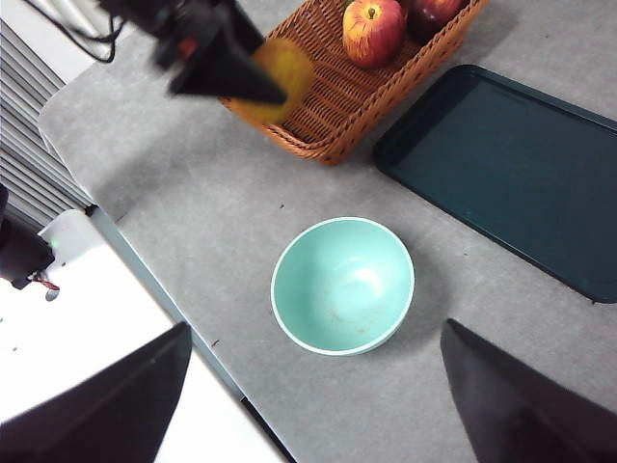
how far r the fingers from the flat dark tray located at [510, 174]
In centimeters, please. Round it. Leave out the unit. 35
